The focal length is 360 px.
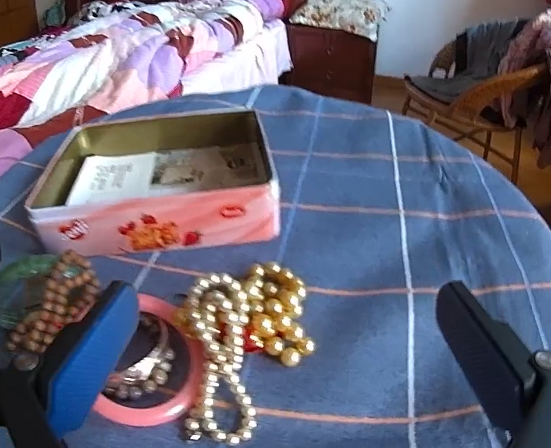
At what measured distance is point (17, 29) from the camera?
2.281 m

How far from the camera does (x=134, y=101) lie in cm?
70.8

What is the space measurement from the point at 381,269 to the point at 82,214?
213 millimetres

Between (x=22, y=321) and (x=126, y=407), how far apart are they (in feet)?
0.285

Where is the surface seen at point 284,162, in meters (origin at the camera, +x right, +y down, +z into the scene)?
(0.009, -0.061, 0.352)

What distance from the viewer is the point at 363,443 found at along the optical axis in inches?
5.82

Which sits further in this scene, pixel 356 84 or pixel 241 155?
pixel 356 84

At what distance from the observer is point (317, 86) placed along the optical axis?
199.5 cm

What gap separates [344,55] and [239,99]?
1641 millimetres

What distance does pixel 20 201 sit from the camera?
29.2 cm

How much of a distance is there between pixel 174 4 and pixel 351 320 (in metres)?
1.963

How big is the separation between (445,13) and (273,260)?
7.621 feet

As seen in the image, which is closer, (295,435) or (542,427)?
(542,427)

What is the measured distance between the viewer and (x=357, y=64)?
183.5 centimetres

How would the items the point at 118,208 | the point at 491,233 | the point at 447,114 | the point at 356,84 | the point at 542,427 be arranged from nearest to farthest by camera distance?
the point at 542,427 → the point at 118,208 → the point at 491,233 → the point at 447,114 → the point at 356,84

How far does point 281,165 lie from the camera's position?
13.68 inches

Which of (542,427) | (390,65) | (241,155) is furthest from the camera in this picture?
(390,65)

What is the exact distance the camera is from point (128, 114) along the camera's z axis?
428mm

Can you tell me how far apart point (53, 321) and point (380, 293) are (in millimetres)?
200

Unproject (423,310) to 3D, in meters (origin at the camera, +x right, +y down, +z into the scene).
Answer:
(0.093, 0.057, 0.209)

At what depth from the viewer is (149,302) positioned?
0.647ft

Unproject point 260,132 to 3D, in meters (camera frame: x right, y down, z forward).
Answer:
(-0.013, -0.082, 0.316)

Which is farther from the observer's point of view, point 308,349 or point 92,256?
point 92,256
